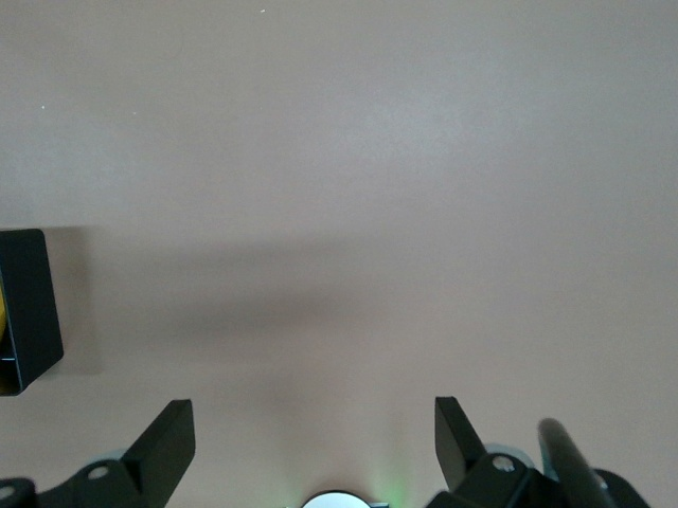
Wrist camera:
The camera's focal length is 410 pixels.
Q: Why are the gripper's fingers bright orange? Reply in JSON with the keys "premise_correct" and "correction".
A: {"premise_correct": false, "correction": "The gripper's fingers are black, not bright orange."}
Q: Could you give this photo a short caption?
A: Gripper above a plain grey surface
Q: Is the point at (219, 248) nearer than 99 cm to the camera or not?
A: Yes.
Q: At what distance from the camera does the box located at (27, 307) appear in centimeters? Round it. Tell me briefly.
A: Close to 58 cm.
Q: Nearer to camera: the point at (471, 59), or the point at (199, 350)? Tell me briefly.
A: The point at (471, 59) is closer to the camera.
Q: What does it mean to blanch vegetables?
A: Boil briefly, then chill in ice water
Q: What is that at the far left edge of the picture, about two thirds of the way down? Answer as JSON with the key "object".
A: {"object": "a black box-like object, open on one side, with something yellow inside"}
